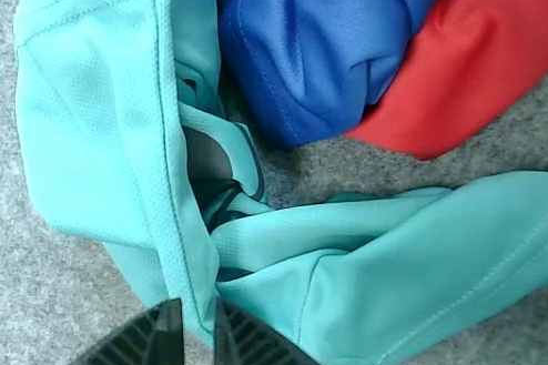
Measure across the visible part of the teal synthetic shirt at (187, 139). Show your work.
True size ≈ 20.2 cm
Edges: (15, 37), (486, 317)
Size in pixels = sqrt((486 - 15)^2 + (317 - 37)^2) = 548 px
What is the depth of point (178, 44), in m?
0.173
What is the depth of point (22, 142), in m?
0.194
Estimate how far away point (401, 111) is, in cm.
17.8
